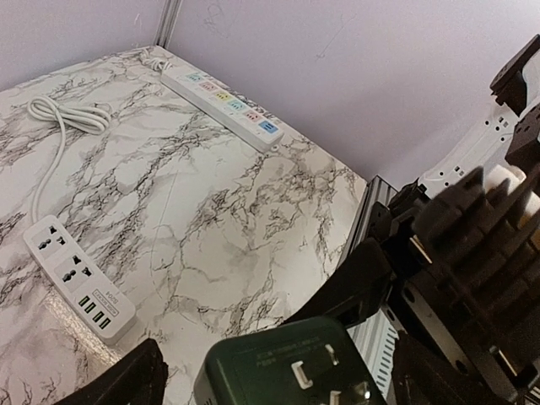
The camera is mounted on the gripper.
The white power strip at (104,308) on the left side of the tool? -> Yes.
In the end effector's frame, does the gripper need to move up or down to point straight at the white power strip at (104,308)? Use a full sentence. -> In the end effector's frame, pointing straight at the white power strip at (104,308) requires the gripper to move down.
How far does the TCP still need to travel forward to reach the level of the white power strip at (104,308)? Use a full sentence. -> The axial distance from the jaws to the white power strip at (104,308) is 109 millimeters.
